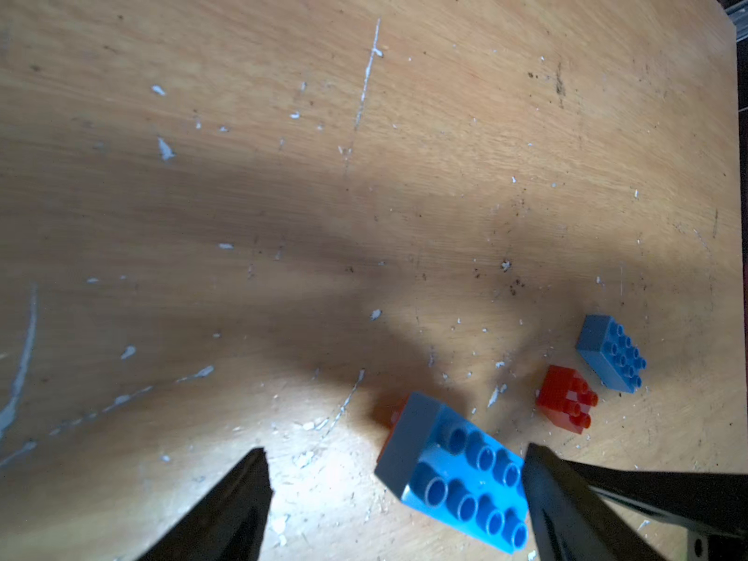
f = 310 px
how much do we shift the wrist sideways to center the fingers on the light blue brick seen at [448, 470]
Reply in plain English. 0.020m to the right or so.
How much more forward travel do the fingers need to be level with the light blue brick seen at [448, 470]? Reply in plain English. About 0.009m along the axis.
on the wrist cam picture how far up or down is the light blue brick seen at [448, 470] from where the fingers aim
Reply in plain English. You need 0.018m down.
